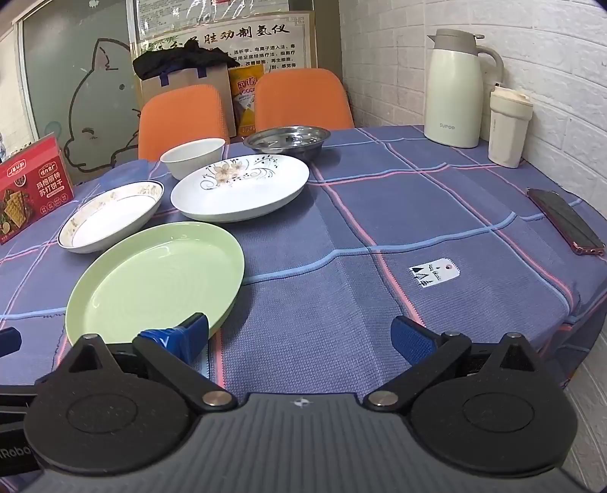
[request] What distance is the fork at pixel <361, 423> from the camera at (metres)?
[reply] I'd need a view that shows the fork, and this one doesn't.
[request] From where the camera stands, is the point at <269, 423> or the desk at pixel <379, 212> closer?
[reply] the point at <269, 423>
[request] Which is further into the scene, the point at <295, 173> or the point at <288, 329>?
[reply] the point at <295, 173>
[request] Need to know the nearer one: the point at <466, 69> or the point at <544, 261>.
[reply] the point at <544, 261>
